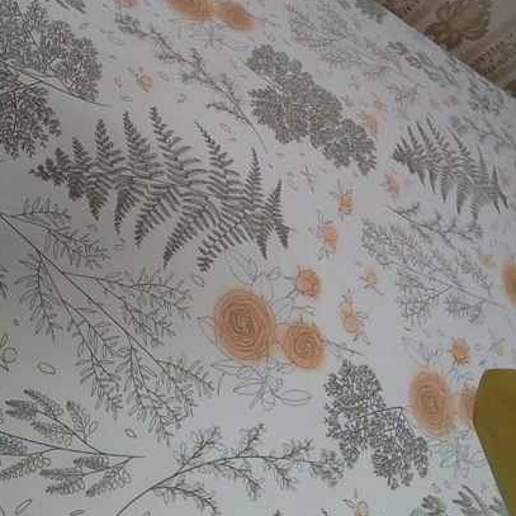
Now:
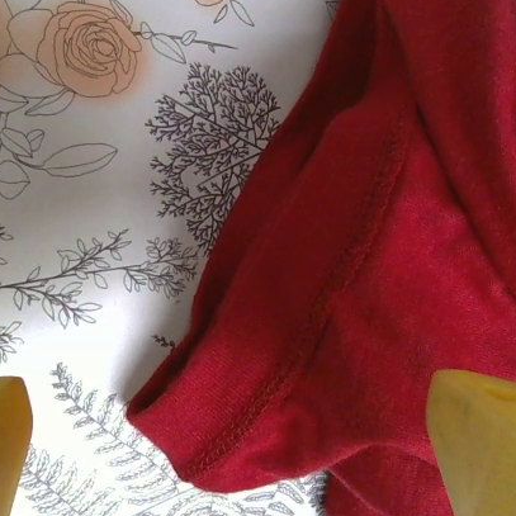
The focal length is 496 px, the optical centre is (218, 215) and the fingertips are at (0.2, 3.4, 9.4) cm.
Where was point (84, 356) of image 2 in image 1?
[289, 510]
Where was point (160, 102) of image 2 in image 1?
[329, 375]
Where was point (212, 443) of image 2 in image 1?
out of view
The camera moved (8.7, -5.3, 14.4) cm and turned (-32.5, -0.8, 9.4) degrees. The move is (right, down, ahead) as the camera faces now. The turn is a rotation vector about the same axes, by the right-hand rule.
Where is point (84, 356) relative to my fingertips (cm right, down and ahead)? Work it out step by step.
Same point in image 1: (289, 510)
Lens distortion: small
Corrected for the turn = (289, 510) rotated by (32.5, 0.8, -9.4) degrees = (306, 188)
Shift in x = 306 - 84 = 222 px
Pixels from centre = 306 - 218 = 88 px
Depth = (focal length * move right - pixels from centre * move ahead) / shift = (496 * 8.7 - 88 * 14.4) / 222 = (4315.2 - 1267.2) / 222 = 3048 / 222 = 13.7 cm
Right of the camera = (x - centre x) * depth / focal length = (84 - 218) * 13.7 / 496 = -3.7 cm
Down from the camera = (y - centre y) * depth / focal length = (356 - 215) * 13.7 / 496 = 3.9 cm
From the fingertips = (right, down, depth) - fingertips = (-3.7, 3.9, 13.7) - (0.2, 3.4, 9.4) = (-3.9, 0.5, 4.3) cm
Would the fingertips close on that exact spot? no
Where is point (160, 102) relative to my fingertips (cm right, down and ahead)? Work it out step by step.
Same point in image 1: (329, 375)
Lens distortion: small
Corrected for the turn = (329, 375) rotated by (32.5, 0.8, -9.4) degrees = (337, 66)
Shift in x = 337 - 160 = 177 px
Pixels from centre = 337 - 218 = 119 px
Depth = (focal length * move right - pixels from centre * move ahead) / shift = (496 * 8.7 - 119 * 14.4) / 177 = (4315.2 - 1713.6) / 177 = 2601.6 / 177 = 14.7 cm
Right of the camera = (x - centre x) * depth / focal length = (160 - 218) * 14.7 / 496 = -1.7 cm
Down from the camera = (y - centre y) * depth / focal length = (102 - 215) * 14.7 / 496 = -3.3 cm
From the fingertips = (right, down, depth) - fingertips = (-1.7, -3.3, 14.7) - (0.2, 3.4, 9.4) = (-1.9, -6.7, 5.3) cm
Would the fingertips close on that exact spot? no
